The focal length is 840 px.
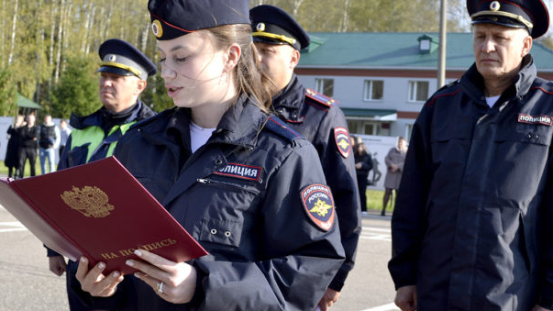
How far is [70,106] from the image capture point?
144 feet

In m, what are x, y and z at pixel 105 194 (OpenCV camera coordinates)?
(-0.40, 0.09, 1.95)

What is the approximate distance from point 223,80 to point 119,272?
61cm

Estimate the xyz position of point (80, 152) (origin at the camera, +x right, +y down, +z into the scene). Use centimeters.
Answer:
(-116, -2, 496)

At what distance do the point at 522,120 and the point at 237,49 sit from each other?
4.95 feet

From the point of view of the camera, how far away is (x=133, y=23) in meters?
55.9

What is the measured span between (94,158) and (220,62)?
2.50m

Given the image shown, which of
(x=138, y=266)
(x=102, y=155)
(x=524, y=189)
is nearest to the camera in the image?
(x=138, y=266)

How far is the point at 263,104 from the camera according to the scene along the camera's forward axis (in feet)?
8.22

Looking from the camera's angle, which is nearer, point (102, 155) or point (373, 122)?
point (102, 155)

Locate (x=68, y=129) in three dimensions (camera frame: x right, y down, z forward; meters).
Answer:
(-6.58, -0.81, 26.63)

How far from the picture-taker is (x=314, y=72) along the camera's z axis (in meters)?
54.1

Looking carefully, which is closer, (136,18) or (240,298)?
(240,298)

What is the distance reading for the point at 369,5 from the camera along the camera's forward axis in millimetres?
65942

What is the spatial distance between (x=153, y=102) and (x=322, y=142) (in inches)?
1838

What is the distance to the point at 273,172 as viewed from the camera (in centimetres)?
224

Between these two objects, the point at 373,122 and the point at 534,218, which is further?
the point at 373,122

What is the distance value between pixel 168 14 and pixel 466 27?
6289 cm

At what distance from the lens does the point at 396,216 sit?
3686 millimetres

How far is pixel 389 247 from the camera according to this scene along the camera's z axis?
13.9 meters

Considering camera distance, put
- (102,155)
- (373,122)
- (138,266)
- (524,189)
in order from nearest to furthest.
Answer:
(138,266) < (524,189) < (102,155) < (373,122)

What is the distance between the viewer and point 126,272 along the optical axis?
2.12 meters

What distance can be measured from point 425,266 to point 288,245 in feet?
4.86
